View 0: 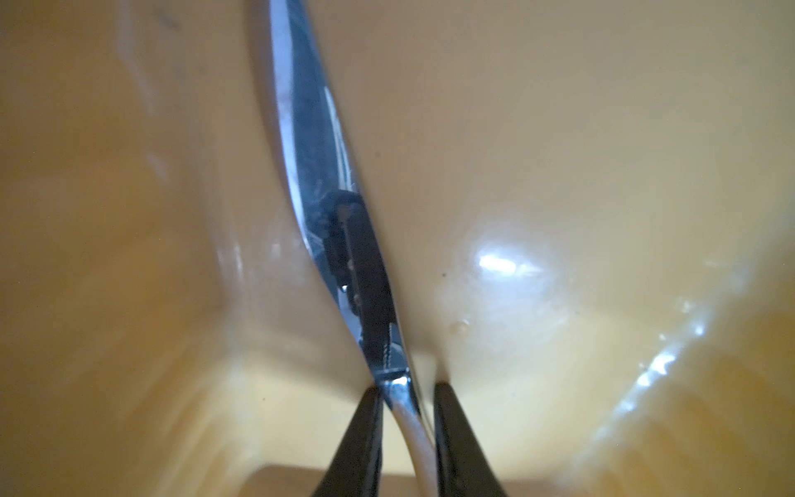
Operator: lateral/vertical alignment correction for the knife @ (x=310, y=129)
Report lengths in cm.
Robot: 1.7 cm to the left, then 8.2 cm up
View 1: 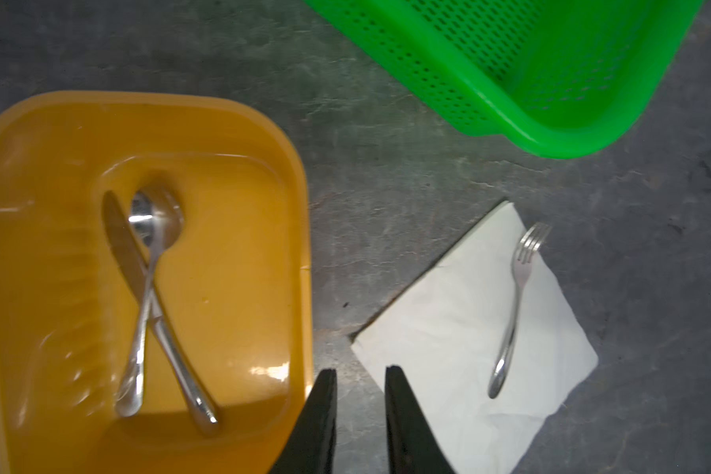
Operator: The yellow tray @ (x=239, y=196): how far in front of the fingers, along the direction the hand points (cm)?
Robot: around 14.0 cm
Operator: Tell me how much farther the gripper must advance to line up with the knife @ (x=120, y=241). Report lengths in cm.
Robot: around 11.4 cm
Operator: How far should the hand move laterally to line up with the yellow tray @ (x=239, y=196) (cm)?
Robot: 8.9 cm to the left
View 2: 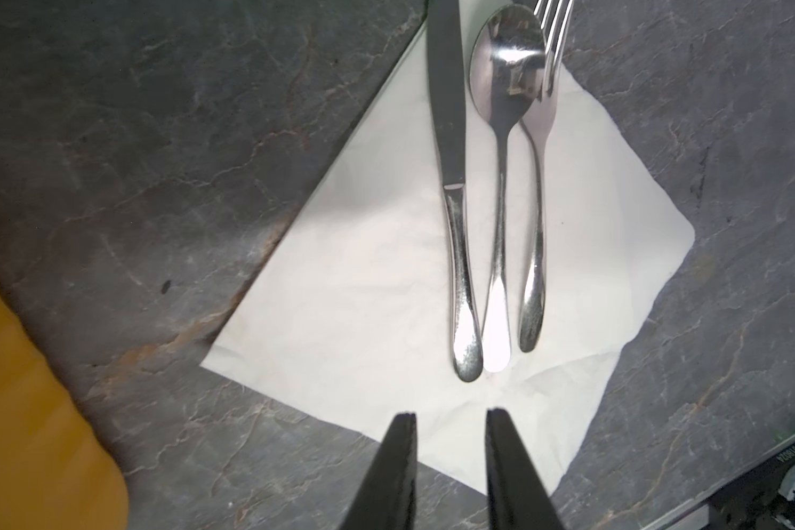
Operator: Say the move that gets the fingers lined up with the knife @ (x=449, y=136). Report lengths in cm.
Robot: 0.5 cm to the right, then 4.9 cm up
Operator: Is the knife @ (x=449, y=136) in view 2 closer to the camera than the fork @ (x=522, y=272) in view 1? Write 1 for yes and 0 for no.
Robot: 1
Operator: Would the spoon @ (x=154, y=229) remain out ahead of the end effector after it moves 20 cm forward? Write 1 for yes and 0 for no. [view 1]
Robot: 0
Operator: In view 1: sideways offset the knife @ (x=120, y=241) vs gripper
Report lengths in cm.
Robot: 17.1 cm to the left
